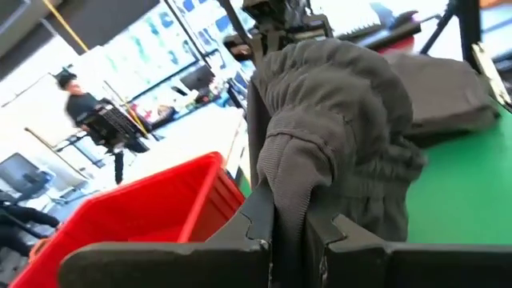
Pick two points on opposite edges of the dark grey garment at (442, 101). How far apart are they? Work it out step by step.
Physical size: about 14.8 cm
Opposite edges: (439, 58), (445, 133)
Size in pixels = sqrt((445 - 439)^2 + (133 - 58)^2) = 75 px
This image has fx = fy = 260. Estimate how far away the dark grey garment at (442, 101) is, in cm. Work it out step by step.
Depth = focal length * physical size / size in pixels = 260 * 14.8 / 75 = 51.3 cm
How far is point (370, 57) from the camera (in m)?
0.123
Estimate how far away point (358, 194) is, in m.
0.124
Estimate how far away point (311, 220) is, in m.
0.071
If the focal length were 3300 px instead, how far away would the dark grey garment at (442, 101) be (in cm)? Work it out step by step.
Depth = focal length * physical size / size in pixels = 3300 * 14.8 / 75 = 651.2 cm
